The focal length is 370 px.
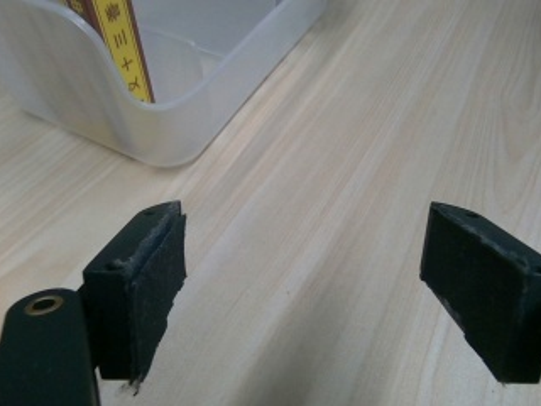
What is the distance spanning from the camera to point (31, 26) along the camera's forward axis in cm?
13.8

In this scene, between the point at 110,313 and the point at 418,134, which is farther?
the point at 418,134

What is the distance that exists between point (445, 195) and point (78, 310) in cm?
18.7

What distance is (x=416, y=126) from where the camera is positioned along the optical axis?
229mm

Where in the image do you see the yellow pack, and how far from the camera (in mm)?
(125, 46), 164 mm

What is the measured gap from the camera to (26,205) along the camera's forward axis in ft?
0.616

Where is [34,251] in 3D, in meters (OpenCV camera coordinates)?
(-0.111, 0.023, 0.173)

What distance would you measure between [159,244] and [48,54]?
0.121 metres

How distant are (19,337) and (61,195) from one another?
15.6 centimetres

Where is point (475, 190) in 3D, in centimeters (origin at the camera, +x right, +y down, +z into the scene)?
(11.3, -0.7, 20.0)

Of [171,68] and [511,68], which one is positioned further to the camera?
[511,68]

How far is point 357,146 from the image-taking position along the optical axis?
21.8 cm

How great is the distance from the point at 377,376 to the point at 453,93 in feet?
0.641

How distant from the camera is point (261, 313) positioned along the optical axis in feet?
0.519

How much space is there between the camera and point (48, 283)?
164mm

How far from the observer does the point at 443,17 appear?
1.016ft

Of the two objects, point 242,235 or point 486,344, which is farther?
point 242,235

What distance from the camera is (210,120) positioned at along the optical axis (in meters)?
0.193
